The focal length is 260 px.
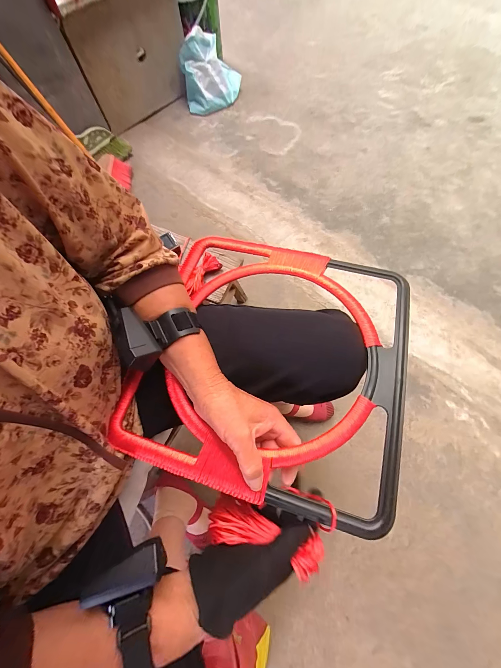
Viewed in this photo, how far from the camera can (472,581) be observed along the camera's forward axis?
629 millimetres

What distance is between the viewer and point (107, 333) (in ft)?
0.860

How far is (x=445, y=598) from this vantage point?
0.621 metres

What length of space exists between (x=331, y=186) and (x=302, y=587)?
55.73 inches

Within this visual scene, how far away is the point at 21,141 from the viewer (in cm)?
19.4

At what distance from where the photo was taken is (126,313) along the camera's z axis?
11.00 inches

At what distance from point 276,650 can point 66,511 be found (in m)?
0.691

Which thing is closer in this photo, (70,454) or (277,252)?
(70,454)

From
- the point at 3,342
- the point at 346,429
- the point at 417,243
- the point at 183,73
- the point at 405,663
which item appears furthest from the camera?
the point at 183,73

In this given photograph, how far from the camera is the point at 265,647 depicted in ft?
1.816

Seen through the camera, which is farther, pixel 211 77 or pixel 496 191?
pixel 211 77

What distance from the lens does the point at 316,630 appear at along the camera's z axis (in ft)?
1.959

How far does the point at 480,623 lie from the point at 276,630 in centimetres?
48.7

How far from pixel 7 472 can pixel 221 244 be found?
37.0cm

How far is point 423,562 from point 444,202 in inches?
48.65

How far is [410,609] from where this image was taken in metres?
0.615

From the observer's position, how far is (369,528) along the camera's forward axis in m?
0.244

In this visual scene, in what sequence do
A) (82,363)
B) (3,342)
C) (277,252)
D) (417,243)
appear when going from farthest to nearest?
(417,243), (277,252), (82,363), (3,342)

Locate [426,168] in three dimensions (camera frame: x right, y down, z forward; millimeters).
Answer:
(787, -740, 1141)

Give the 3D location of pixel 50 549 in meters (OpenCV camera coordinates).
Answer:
(-0.210, 0.226, 0.269)

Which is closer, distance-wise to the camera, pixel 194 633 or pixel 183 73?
pixel 194 633

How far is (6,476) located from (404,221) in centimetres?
133.4

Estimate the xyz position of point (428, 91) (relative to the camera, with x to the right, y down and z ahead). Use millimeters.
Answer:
(821, -1116, 1176)
